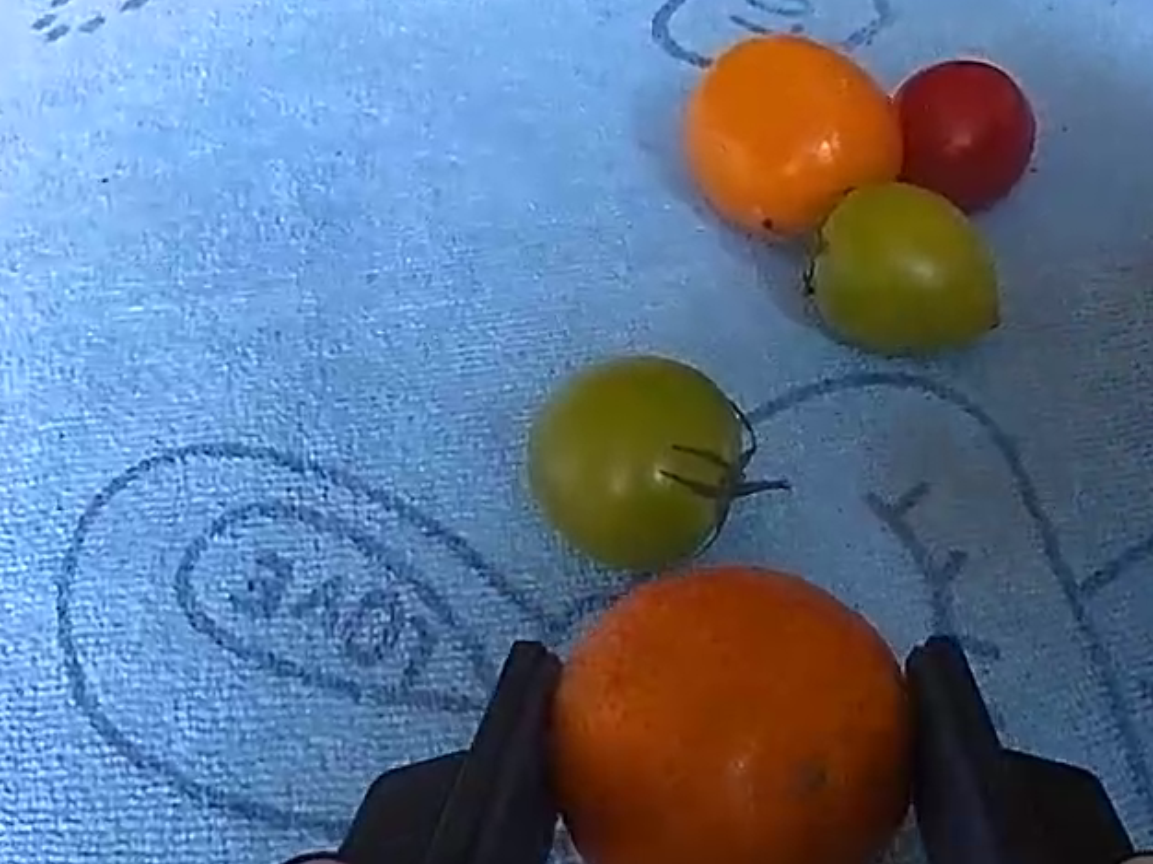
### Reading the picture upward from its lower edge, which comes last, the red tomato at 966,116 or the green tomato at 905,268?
the red tomato

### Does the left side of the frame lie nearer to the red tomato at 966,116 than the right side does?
no

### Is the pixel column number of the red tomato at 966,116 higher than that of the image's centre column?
yes

